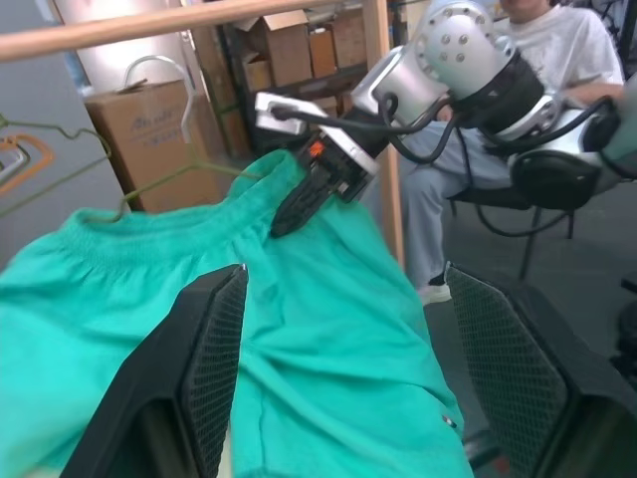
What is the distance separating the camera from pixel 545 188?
33.5 centimetres

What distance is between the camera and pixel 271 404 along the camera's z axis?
259 millimetres

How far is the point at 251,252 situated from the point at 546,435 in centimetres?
29.0

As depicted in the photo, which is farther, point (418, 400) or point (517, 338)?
point (418, 400)

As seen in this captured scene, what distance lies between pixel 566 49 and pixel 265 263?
1.232m

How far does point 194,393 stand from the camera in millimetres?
65

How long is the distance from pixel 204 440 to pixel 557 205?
14.34 inches

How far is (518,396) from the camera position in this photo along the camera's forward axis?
0.235ft

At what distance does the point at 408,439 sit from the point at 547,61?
1.263 metres

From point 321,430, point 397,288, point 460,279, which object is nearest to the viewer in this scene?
point 460,279

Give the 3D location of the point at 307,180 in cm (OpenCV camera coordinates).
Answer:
(-0.9, -4.9, 32.6)

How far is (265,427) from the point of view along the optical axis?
24.6 cm

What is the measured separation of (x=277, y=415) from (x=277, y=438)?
16mm

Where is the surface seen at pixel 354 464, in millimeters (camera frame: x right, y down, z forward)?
(22, 135, 234)

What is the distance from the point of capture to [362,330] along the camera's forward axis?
310 mm

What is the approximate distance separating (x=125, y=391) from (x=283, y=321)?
9.84 inches

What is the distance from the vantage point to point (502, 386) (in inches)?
3.04

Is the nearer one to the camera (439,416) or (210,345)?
(210,345)

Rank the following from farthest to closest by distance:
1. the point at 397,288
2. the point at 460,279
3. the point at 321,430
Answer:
the point at 397,288 > the point at 321,430 > the point at 460,279

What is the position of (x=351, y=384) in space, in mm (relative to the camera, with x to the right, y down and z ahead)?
(23, 102, 277)

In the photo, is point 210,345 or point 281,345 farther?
point 281,345

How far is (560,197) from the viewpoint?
336 millimetres

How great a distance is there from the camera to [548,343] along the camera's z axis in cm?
6.6
